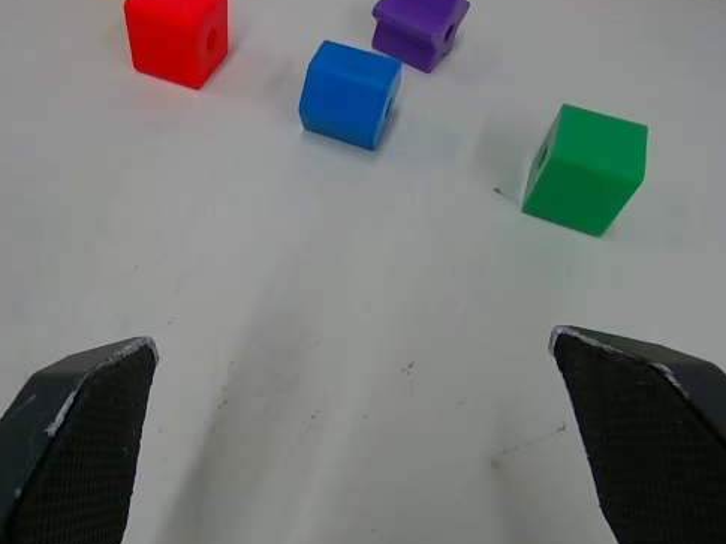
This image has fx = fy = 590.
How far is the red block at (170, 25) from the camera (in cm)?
22.6
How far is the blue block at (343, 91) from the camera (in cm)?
20.3
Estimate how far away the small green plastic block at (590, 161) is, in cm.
19.8
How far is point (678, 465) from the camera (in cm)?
6.9
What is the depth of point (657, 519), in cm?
7.4
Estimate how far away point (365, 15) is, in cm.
26.9
